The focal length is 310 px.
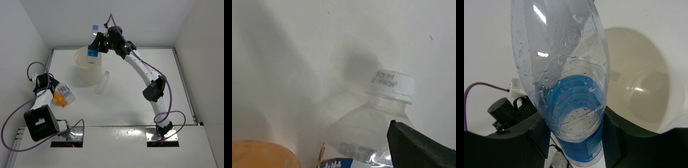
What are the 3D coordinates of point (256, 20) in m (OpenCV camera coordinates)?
(-0.064, -0.046, 0.218)

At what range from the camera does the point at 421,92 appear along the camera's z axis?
10.29 inches

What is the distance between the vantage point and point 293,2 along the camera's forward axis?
226 millimetres

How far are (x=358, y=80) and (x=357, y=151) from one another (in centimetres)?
7.3

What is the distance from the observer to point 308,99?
0.232 m

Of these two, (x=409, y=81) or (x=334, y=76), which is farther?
(x=334, y=76)

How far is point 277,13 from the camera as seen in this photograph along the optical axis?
0.222m

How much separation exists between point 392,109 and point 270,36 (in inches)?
3.98

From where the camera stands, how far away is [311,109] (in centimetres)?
23.3

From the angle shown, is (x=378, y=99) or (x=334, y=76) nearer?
(x=378, y=99)

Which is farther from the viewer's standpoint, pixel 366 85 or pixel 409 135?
pixel 366 85

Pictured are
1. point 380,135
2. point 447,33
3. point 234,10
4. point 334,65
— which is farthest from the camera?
point 447,33

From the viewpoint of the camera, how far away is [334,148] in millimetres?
198

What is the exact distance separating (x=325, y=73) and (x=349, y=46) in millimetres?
28

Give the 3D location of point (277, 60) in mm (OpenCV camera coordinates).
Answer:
(-49, -17, 223)

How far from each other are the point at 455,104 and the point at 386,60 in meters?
0.074

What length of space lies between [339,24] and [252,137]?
0.107m

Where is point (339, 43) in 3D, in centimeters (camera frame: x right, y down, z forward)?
(-0.4, -3.1, 23.8)

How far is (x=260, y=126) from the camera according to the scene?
0.727 ft

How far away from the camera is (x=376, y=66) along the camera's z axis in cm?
24.8

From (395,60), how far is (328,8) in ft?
0.223

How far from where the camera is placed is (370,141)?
0.188 metres

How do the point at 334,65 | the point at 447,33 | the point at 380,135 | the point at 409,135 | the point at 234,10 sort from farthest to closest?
the point at 447,33, the point at 334,65, the point at 234,10, the point at 380,135, the point at 409,135
